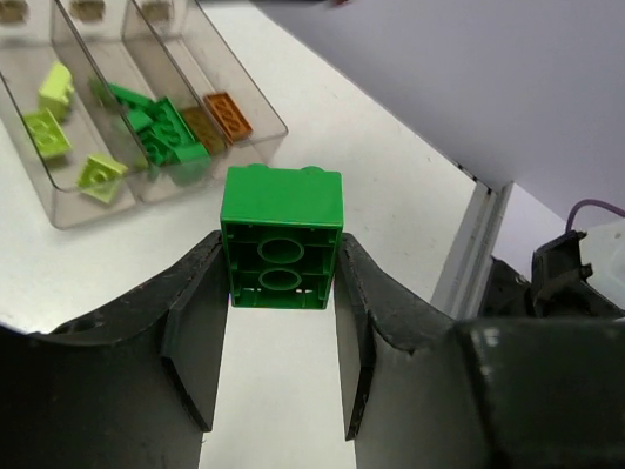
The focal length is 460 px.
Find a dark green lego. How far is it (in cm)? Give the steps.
Position in the image: (282, 215)
Opposite edges: (222, 234), (340, 239)
Size in the image = √((340 - 222)² + (239 - 234)²) = 118 px
Physical size ≈ 3.1 cm
Distance = focal length × physical size / size in the image = 460 × 3.1 / 118 = 12.1 cm
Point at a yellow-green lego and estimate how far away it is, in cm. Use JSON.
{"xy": [111, 169], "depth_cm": 40.0}
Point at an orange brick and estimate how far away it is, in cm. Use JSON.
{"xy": [194, 116], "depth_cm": 47.1}
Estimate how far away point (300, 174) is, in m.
0.126
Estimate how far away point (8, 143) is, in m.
0.411
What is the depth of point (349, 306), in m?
0.099
